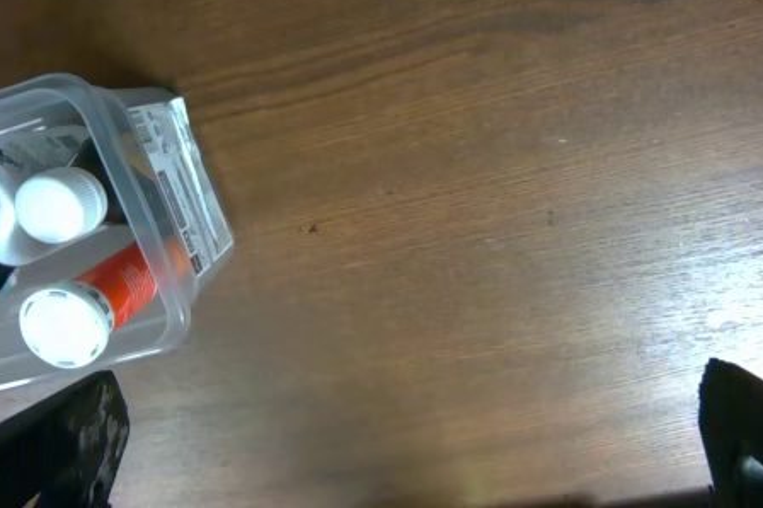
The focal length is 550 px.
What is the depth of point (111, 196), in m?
0.252
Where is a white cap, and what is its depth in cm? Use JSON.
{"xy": [60, 195], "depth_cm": 22.2}
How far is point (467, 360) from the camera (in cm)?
35.2
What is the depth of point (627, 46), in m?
0.293
